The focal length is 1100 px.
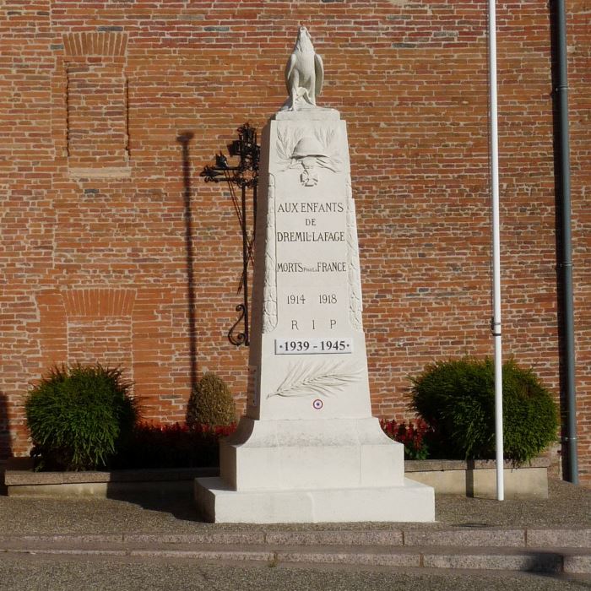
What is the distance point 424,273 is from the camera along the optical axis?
46.9ft

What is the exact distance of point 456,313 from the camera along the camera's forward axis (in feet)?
47.0

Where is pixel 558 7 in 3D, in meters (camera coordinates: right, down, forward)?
(3.50, -3.83, 14.60)

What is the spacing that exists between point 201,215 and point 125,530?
6.28m

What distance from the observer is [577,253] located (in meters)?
14.5

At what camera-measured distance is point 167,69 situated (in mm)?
14086

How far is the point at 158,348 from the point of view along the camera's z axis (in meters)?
13.9

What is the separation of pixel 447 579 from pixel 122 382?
215 inches

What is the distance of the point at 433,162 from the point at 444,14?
6.52 feet

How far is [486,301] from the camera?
14391 mm

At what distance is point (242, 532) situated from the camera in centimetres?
825

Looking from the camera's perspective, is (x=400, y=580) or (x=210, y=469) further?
(x=210, y=469)

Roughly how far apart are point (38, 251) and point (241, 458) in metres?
5.87

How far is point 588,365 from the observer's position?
14.5 meters

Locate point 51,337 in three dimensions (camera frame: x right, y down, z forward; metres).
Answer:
(-3.05, 0.52, 13.73)

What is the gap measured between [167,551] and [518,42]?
940 cm

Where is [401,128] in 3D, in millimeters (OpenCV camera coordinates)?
(1384, -2178, 14336)

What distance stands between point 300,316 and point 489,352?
220 inches

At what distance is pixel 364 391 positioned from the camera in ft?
31.2

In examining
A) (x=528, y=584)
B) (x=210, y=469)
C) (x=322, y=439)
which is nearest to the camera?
(x=528, y=584)

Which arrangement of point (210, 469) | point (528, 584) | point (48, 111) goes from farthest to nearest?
1. point (48, 111)
2. point (210, 469)
3. point (528, 584)

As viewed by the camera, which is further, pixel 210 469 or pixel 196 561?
pixel 210 469

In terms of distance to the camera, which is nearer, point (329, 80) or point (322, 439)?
point (322, 439)
